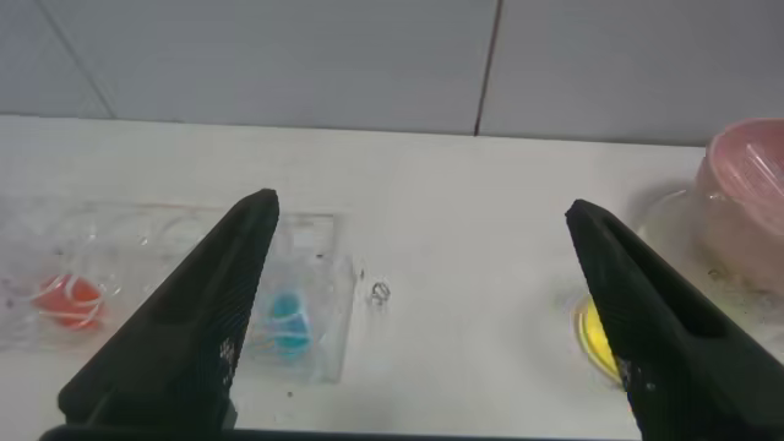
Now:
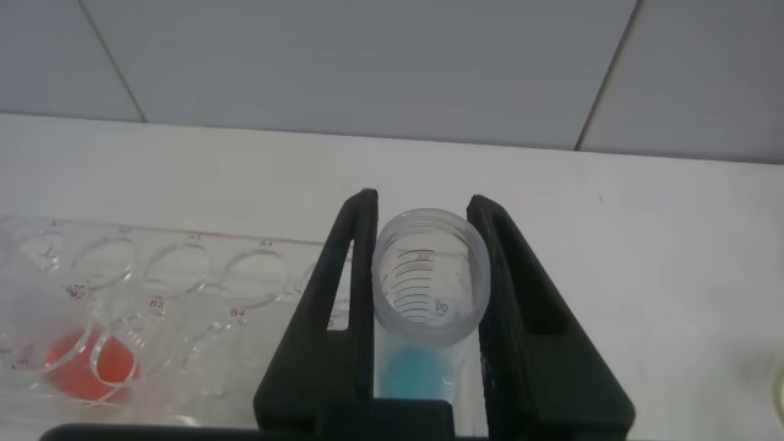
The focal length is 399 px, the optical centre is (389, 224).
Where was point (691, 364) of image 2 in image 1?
[521, 296]
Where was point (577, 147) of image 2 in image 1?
[476, 132]
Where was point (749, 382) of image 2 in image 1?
[559, 307]
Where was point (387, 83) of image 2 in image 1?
[311, 81]
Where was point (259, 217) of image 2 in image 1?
[205, 193]
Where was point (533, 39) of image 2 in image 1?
[421, 45]
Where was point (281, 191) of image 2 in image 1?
[225, 172]
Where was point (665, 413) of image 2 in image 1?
[492, 329]
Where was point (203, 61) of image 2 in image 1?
[159, 65]
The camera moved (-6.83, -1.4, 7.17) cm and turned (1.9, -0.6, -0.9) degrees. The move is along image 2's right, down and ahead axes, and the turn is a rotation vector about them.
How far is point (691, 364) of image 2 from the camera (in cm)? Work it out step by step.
Match in image 1: (521, 296)
Lens distortion: small
Without the rotation = (521, 296) rotated by (-1.9, 0.6, 0.9) degrees = (525, 312)
Shift in x = 525 − 691 = -166 px
Pixels from centre = 525 − 389 = 136 px
Depth = (focal length × move right − pixels from centre × move ahead) / shift = (399 × (-6.83) − 136 × 7.17) / (-166) = (-2725.17 − 975.12) / (-166) = -3700.29 / (-166) = 22.3 cm
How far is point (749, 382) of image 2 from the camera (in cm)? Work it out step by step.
Match in image 1: (559, 307)
Lens distortion: small
Without the rotation = (559, 307) rotated by (-1.9, 0.6, 0.9) degrees = (564, 324)
Shift in x = 564 − 749 = -185 px
Pixels from centre = 564 − 389 = 175 px
Depth = (focal length × move right − pixels from centre × move ahead) / shift = (399 × (-6.83) − 175 × 7.17) / (-185) = (-2725.17 − 1254.75) / (-185) = -3979.92 / (-185) = 21.5 cm
